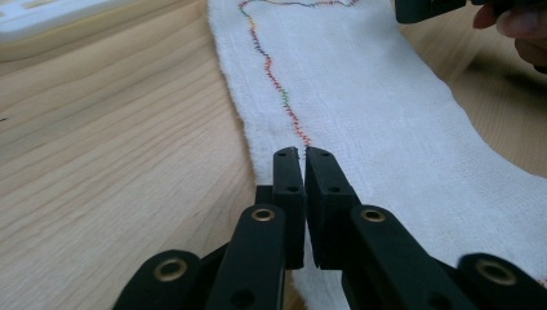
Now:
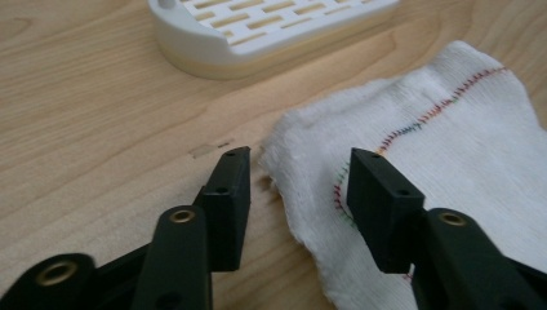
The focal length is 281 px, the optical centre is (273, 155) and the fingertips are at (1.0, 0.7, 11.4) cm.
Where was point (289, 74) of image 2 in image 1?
[84, 49]
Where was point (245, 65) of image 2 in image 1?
[21, 43]
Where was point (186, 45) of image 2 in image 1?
out of view
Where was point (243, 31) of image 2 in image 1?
[17, 11]
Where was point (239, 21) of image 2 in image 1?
[13, 1]
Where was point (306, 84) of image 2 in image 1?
[103, 58]
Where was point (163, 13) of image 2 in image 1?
out of view
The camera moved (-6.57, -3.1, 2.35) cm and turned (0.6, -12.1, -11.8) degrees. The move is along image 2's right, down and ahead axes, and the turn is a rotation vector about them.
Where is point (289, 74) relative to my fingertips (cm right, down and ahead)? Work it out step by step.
Match in image 1: (84, 49)
Lens distortion: small
Without the rotation = (84, 49) rotated by (-0.6, 12.1, 11.8) degrees = (182, 36)
Shift in x = 182 − 289 = -107 px
Pixels from centre = 182 − 273 = -91 px
Depth = (focal length × move right − pixels from centre × move ahead) / shift = (281 × (-6.57) − (-91) × 2.35) / (-107) = (-1846.17 − (-213.85)) / (-107) = -1632.32 / (-107) = 15.3 cm
Right of the camera = (x − centre x) × depth / focal length = (289 − 273) × 15.3 / 281 = 0.9 cm
Down from the camera = (y − centre y) × depth / focal length = (74 − 155) × 15.3 / 281 = -4.4 cm
Offset = (right, down, depth) − fingertips = (0.9, -4.4, 15.3) − (1.0, 0.7, 11.4) = (-0.1, -5.1, 3.9) cm
If I closed now, would that point be between the fingertips? no
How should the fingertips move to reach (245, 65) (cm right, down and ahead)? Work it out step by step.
Match in image 1: (21, 43)
Lens distortion: small
Without the rotation = (21, 43) rotated by (-0.6, 12.1, 11.8) degrees = (135, 24)
Shift in x = 135 − 245 = -110 px
Pixels from centre = 135 − 273 = -138 px
Depth = (focal length × move right − pixels from centre × move ahead) / shift = (281 × (-6.57) − (-138) × 2.35) / (-110) = (-1846.17 − (-324.3)) / (-110) = -1521.87 / (-110) = 13.8 cm
Right of the camera = (x − centre x) × depth / focal length = (245 − 273) × 13.8 / 281 = -1.4 cm
Down from the camera = (y − centre y) × depth / focal length = (65 − 155) × 13.8 / 281 = -4.4 cm
Offset = (right, down, depth) − fingertips = (-1.4, -4.4, 13.8) − (1.0, 0.7, 11.4) = (-2.4, -5.1, 2.4) cm
If I closed now, would that point be between the fingertips? no
